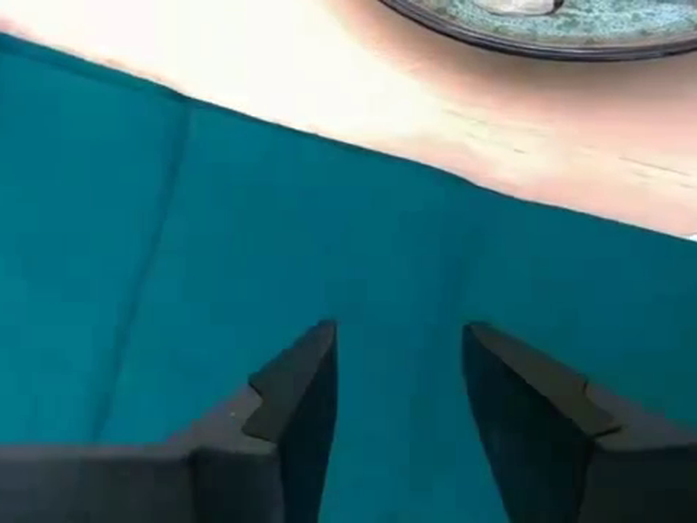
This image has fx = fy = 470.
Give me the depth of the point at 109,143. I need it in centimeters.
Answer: About 20.2 centimeters
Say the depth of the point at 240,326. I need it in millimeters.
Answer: About 185 millimeters
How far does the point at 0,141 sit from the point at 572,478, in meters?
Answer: About 0.259 meters
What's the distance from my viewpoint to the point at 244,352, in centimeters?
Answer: About 18.4 centimeters
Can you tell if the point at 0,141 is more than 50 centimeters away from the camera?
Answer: Nope
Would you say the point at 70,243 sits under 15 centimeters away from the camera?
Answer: Nope
